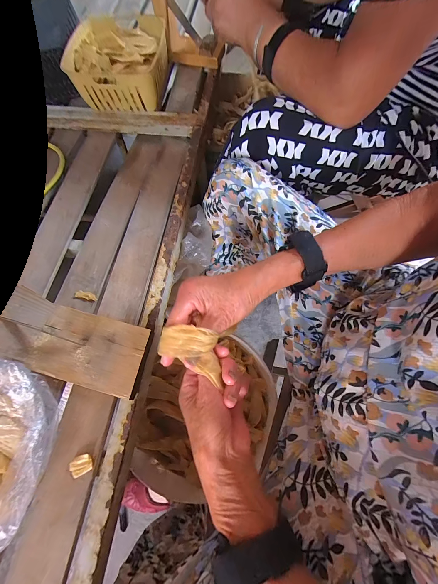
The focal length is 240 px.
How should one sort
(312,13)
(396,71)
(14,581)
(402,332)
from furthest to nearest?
1. (312,13)
2. (396,71)
3. (14,581)
4. (402,332)

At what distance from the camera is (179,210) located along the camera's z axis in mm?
413

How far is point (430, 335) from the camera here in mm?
174

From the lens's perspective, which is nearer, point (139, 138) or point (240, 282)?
point (240, 282)

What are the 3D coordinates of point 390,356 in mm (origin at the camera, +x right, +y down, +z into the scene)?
(153, 58, 219)

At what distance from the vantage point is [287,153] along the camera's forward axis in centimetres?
39.3

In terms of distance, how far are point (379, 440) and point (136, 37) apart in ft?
2.407

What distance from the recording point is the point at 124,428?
28.9 cm

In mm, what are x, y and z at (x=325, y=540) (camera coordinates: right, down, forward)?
(99, 232, 228)

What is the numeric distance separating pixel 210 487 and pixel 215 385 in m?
0.078

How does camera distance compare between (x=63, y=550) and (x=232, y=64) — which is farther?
(x=232, y=64)

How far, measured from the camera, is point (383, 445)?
194mm

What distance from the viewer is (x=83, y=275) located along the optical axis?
371 millimetres

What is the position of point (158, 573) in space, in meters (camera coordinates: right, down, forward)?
(-0.072, 0.334, 0.290)

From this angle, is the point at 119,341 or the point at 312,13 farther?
the point at 312,13

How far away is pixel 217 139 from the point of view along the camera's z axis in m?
0.607

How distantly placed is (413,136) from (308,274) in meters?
0.373

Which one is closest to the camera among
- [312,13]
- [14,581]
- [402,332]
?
[402,332]

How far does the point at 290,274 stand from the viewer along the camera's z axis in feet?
0.825

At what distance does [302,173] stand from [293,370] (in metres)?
0.337

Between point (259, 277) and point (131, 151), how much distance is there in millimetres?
423

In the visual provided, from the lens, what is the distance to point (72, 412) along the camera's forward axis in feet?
0.987

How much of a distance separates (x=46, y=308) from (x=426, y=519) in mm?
416
